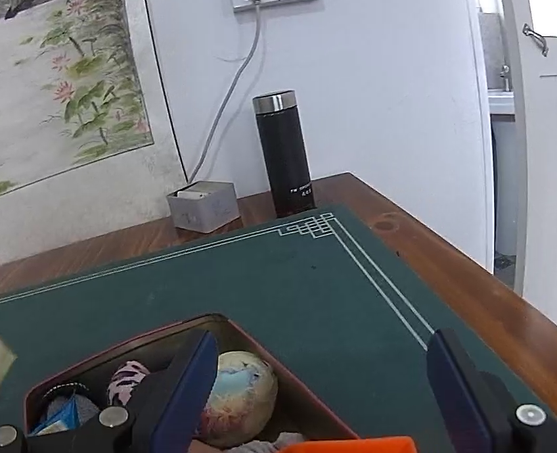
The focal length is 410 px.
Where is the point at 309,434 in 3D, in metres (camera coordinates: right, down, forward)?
(0.016, 0.127, 0.225)

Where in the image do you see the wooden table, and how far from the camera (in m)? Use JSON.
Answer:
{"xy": [457, 271], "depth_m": 0.391}

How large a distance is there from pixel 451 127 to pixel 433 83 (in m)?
0.107

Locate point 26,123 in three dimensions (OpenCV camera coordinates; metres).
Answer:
(-0.515, -0.206, 0.683)

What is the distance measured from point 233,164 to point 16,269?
1.655 ft

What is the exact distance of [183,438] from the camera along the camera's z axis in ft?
0.286

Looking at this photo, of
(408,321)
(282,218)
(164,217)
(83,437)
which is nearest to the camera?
(83,437)

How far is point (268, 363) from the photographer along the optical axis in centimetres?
24.6

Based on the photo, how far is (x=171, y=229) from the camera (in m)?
0.705

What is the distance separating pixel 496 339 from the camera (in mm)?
284

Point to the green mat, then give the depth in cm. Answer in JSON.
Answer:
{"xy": [316, 281], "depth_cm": 43.3}

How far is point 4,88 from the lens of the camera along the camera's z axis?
25.58 inches

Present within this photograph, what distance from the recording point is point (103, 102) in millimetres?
698

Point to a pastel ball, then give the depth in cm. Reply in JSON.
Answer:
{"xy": [240, 396], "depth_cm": 22.2}

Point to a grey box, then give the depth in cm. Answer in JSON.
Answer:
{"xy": [203, 206], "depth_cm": 63.4}

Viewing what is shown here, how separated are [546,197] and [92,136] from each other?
0.992m

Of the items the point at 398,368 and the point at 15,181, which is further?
the point at 15,181

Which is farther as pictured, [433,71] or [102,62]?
[433,71]

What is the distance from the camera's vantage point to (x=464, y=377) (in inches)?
3.40

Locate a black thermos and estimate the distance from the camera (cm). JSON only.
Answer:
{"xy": [283, 154], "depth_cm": 63.1}

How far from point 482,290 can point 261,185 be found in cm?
52.4

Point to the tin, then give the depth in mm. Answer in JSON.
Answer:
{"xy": [223, 327], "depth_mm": 296}

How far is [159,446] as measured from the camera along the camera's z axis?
7.4 cm
